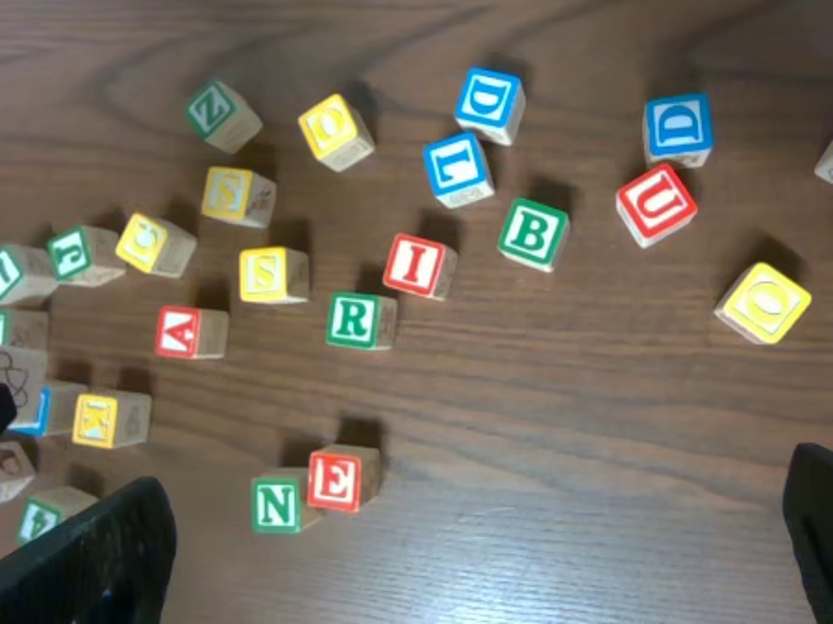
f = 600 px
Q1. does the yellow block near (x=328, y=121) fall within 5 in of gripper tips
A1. no

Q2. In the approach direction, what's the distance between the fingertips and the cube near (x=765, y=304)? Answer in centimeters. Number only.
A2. 18.9

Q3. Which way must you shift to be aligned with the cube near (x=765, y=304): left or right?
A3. right

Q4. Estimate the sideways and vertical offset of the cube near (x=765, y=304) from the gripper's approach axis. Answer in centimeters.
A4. right by 14.5; down by 5.3

